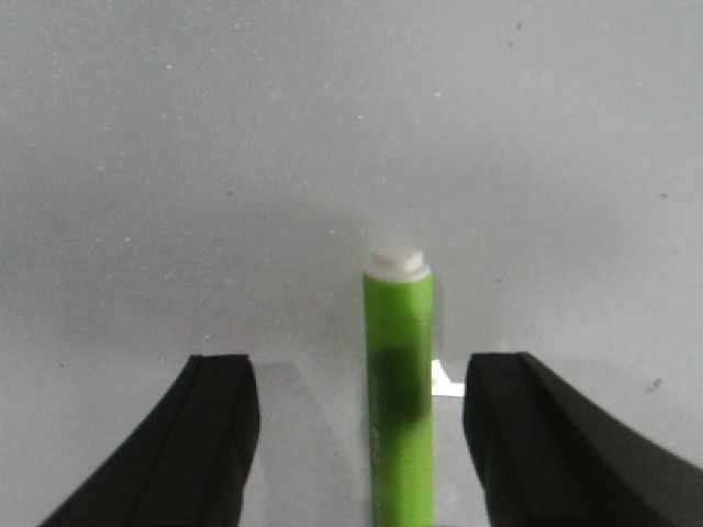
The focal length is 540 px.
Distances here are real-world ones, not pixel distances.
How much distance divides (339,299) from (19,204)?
3.16 inches

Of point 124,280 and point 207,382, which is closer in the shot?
point 207,382

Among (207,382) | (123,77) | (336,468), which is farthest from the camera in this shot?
(336,468)

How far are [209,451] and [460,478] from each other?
3.50 inches

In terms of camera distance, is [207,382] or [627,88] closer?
[207,382]

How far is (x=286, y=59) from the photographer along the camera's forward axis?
0.410 feet

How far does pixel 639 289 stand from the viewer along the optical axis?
13.7cm

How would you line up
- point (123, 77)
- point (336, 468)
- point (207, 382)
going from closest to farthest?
point (207, 382) → point (123, 77) → point (336, 468)

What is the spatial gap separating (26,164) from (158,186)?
3.1 centimetres

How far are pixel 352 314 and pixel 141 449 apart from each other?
6.6 centimetres

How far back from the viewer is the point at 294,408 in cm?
14.3

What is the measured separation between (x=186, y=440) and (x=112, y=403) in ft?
0.227

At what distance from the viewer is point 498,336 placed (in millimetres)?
139

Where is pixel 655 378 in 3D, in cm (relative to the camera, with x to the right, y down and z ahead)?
(8.0, 3.3, 14.2)

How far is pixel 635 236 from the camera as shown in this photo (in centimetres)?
13.4

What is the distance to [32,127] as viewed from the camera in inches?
5.01

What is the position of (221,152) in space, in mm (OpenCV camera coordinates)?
(-30, -23, 129)

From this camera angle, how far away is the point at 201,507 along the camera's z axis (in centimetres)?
7.2

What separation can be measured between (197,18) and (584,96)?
9.1 centimetres

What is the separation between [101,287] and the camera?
13.5 cm

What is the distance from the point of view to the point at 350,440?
0.145 m

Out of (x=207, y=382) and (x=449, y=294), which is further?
(x=449, y=294)

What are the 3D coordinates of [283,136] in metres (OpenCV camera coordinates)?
(-0.015, -0.027, 0.128)
